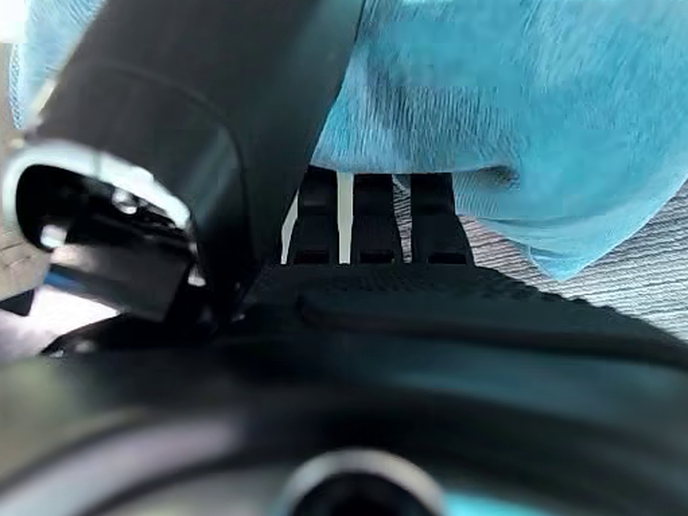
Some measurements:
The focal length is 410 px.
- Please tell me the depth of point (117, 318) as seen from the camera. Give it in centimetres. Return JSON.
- {"answer_cm": 6}
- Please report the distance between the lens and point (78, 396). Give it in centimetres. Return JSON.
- {"answer_cm": 5}
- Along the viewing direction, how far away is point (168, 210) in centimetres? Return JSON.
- {"answer_cm": 6}
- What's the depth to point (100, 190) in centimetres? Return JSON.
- {"answer_cm": 6}
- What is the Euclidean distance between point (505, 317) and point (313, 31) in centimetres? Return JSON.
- {"answer_cm": 7}
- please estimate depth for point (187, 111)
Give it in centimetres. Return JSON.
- {"answer_cm": 6}
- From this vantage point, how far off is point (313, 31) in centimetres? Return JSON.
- {"answer_cm": 8}
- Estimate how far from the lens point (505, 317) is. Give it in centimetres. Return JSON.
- {"answer_cm": 7}
